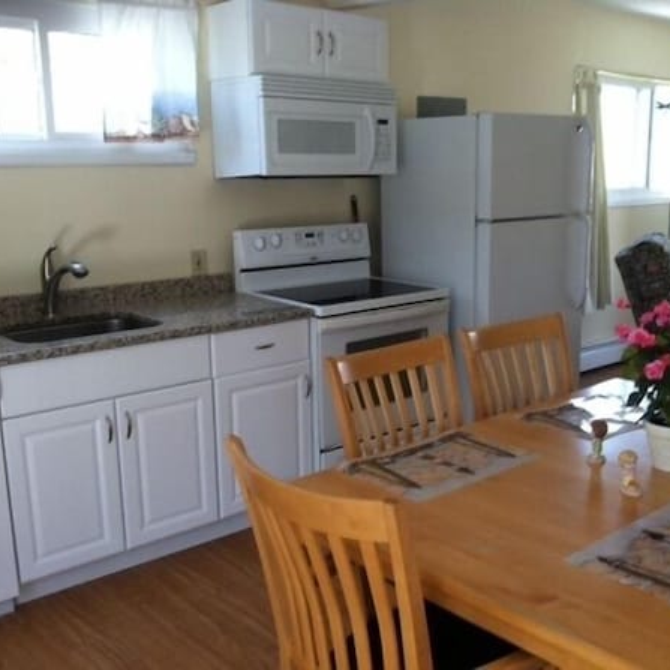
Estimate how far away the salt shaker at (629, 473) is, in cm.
171.6
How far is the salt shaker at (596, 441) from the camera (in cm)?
184.4
